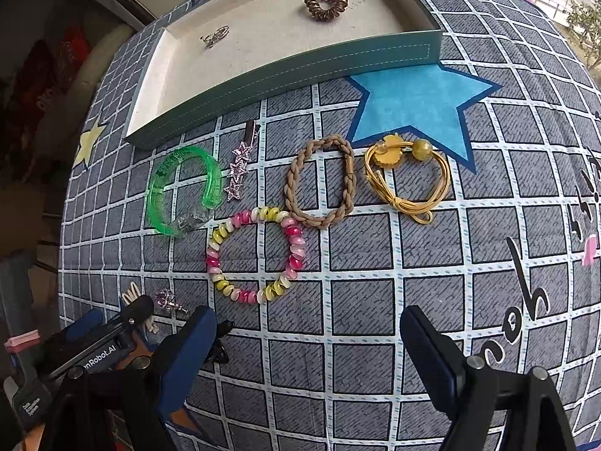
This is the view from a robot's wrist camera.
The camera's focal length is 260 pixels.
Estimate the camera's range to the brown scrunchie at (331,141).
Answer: 6.2 inches
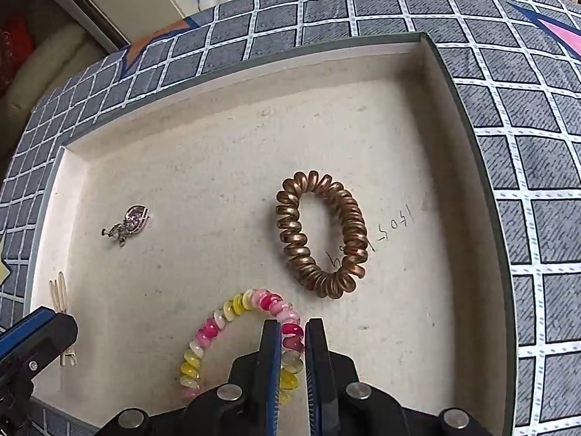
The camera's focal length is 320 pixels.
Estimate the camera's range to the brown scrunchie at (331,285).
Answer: 5.4 inches
